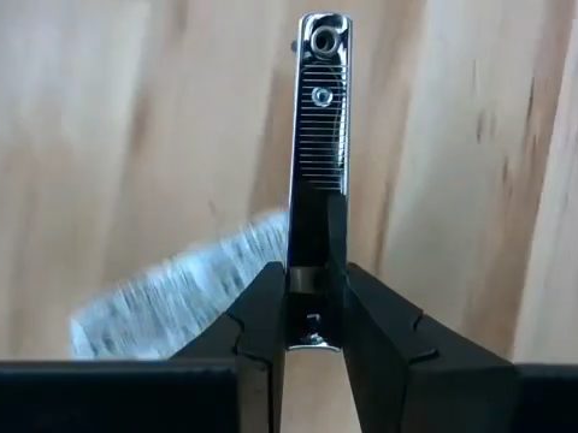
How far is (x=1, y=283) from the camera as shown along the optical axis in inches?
4.94

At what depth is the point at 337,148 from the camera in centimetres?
9.3

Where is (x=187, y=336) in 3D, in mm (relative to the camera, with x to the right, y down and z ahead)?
(-32, 37, 120)

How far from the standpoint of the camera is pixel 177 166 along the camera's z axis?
12.5cm

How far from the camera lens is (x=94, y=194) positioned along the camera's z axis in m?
0.125

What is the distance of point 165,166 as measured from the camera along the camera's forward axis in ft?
0.409

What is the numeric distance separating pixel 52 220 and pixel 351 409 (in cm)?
11.4

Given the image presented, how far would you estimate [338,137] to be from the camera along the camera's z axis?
93 millimetres

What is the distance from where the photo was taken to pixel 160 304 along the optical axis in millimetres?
120

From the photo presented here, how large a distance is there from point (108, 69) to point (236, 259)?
7.5 centimetres

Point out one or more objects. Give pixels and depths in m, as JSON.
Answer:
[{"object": "small silvery nail clipper", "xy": [318, 143], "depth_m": 0.093}]

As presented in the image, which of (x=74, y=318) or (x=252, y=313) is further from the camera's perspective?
(x=74, y=318)

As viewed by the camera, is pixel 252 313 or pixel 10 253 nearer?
pixel 252 313

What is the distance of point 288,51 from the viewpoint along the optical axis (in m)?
0.124

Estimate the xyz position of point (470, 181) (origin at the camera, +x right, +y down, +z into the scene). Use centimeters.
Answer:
(5.6, -1.1, 12.2)

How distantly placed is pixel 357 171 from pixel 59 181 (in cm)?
9.7

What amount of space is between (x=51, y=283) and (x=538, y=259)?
0.156m
